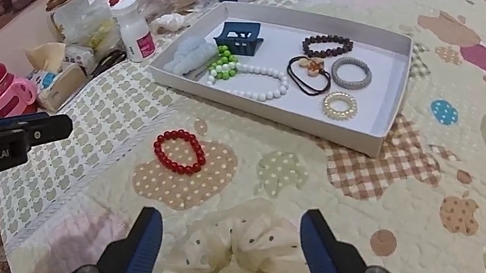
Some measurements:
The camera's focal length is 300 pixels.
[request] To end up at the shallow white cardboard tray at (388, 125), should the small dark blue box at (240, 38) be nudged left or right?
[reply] Right
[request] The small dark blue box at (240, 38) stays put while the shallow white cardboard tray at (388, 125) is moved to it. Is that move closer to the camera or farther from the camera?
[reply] Farther
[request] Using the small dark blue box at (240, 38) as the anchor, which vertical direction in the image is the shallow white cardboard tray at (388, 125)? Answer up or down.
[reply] Down
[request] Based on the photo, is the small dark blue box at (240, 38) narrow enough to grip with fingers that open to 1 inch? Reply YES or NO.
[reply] NO
